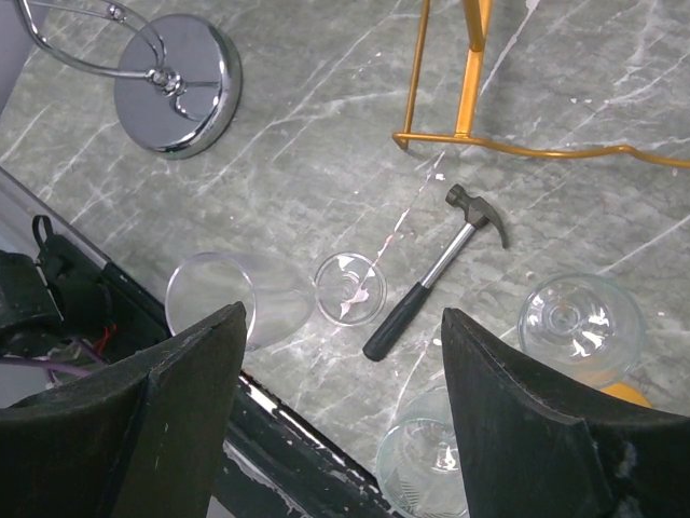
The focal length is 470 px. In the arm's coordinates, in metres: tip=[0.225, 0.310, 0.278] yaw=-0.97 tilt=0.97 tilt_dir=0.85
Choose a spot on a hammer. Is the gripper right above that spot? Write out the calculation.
Hammer: pixel (482, 215)
Going straight down, the gripper lands at: (457, 294)
Error right in the image ≈ 0.023 m
Error up in the image ≈ 0.065 m
Image right, in the arm's axes = (cos(yaw), sin(yaw)) = (cos(-0.97), sin(-0.97)) = (0.565, -0.825)
Image up, in the arm's axes = (-sin(yaw), cos(yaw)) = (0.825, 0.565)
Move = error right * image right + error up * image up = 0.023 * (0.565, -0.825) + 0.065 * (0.825, 0.565) = (0.067, 0.018) m
Target = tip + move = (0.225, 0.310) + (0.067, 0.018) = (0.292, 0.328) m
Distance to move = sqrt(0.067^2 + 0.018^2) = 0.069 m
Lined up (within 0.02 m)? 0.069 >= 0.02, so no
